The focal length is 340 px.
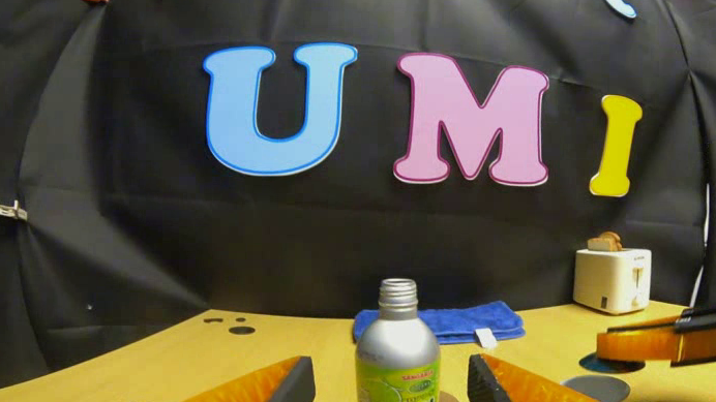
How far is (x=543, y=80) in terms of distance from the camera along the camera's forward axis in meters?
0.64

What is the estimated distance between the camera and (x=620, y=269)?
0.53m

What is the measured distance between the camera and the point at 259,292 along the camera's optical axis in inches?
25.94

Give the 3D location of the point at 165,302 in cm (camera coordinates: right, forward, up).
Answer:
(-44.3, 62.5, -25.3)

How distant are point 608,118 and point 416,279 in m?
0.67

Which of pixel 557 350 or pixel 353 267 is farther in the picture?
pixel 353 267

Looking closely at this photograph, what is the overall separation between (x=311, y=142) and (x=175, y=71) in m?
0.41

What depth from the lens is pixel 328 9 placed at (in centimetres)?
64.7

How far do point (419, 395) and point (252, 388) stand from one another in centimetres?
13.2

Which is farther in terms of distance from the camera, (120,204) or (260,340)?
(120,204)

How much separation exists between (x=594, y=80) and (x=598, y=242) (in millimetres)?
481

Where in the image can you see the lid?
(606,363)

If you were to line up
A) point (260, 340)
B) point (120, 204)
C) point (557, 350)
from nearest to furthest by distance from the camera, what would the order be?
point (557, 350), point (260, 340), point (120, 204)

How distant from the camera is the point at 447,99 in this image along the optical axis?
25.11 inches

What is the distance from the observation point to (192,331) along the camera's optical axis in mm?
523

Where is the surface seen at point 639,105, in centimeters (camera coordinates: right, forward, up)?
(77.2, 63.5, 31.3)

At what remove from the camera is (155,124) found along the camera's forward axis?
632 millimetres

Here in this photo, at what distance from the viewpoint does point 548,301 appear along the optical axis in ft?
2.24
